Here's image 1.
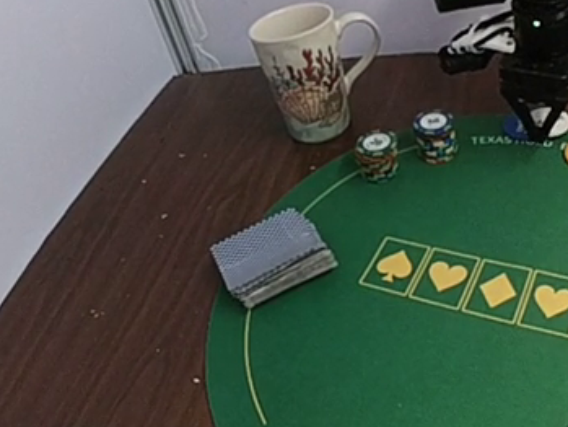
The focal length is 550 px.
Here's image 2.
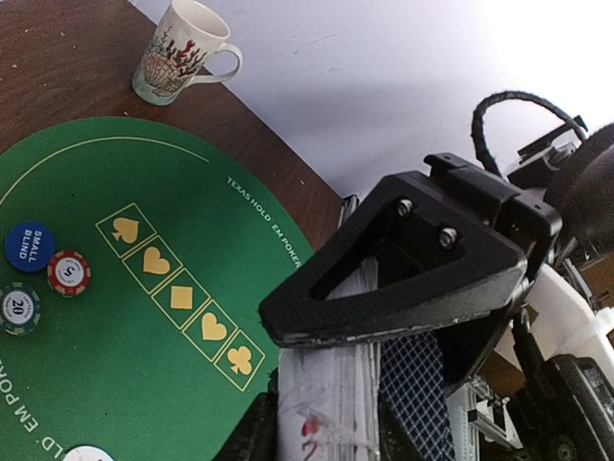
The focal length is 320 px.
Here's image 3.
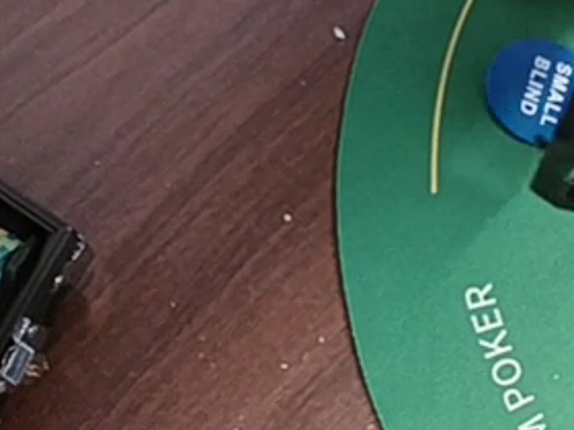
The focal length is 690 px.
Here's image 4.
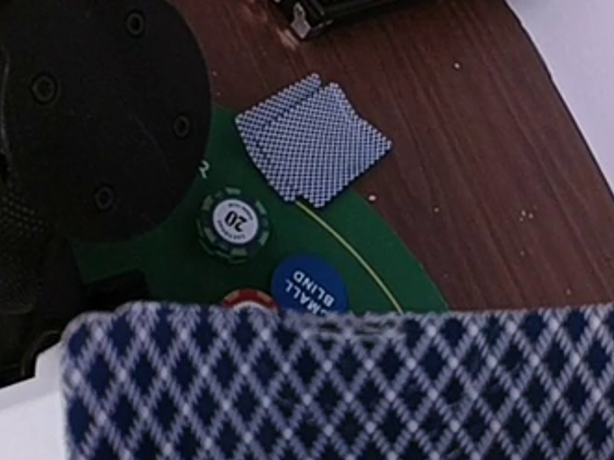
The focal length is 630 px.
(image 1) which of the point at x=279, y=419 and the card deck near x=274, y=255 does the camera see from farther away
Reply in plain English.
The card deck near x=274, y=255 is the farther one.
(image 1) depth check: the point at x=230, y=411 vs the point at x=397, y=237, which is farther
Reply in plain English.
The point at x=397, y=237 lies farther out.
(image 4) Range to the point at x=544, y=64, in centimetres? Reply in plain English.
60 centimetres.
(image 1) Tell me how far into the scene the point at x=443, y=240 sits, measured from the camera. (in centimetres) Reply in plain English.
46 centimetres or so.
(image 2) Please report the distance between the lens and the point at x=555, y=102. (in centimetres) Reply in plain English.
Its depth is about 50 centimetres.
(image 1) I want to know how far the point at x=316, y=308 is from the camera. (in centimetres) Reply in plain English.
Roughly 44 centimetres.
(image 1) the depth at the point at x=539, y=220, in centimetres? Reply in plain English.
Depth: 44 centimetres.
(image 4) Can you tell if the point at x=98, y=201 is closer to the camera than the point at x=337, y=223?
yes
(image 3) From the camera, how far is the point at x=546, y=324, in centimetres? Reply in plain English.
Somewhere near 24 centimetres.
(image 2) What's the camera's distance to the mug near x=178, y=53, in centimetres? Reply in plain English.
That's 33 centimetres.
